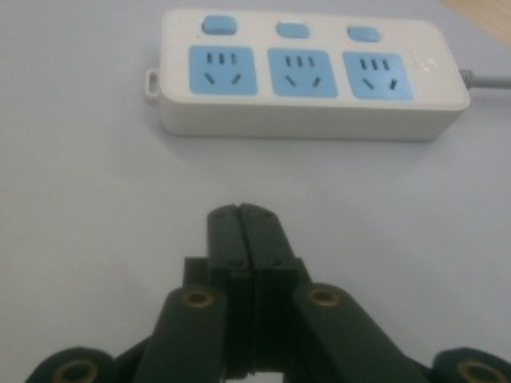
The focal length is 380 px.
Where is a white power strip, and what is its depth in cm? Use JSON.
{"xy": [266, 74], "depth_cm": 20.0}
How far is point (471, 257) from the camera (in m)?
0.20
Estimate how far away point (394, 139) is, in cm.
22.1
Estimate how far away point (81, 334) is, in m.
0.17
